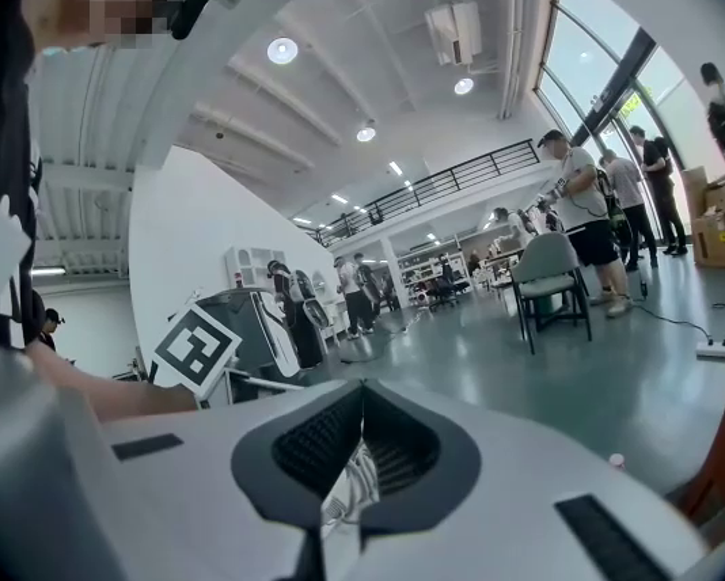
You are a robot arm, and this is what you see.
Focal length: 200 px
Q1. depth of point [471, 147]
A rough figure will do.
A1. Approximately 4.8 m

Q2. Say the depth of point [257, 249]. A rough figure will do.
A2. Approximately 2.9 m

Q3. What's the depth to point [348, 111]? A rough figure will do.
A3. Approximately 5.0 m

